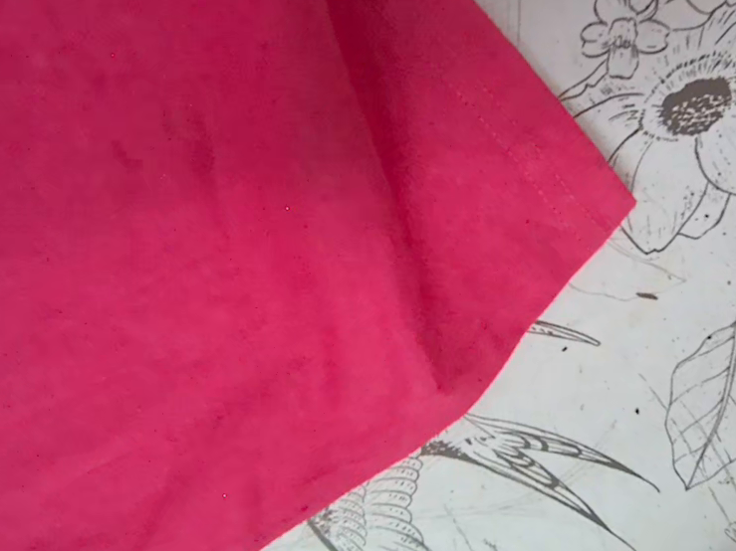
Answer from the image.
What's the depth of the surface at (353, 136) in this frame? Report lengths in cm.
I'd estimate 18.6 centimetres.
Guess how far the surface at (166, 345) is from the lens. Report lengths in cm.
About 20.0 centimetres from the camera.
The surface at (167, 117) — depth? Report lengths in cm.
Its depth is about 18.5 centimetres.
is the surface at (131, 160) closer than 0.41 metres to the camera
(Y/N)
Y.
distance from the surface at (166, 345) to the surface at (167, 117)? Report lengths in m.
Around 0.059 metres, point to point.
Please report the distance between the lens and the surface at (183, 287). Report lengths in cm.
The depth is 19.6 centimetres.
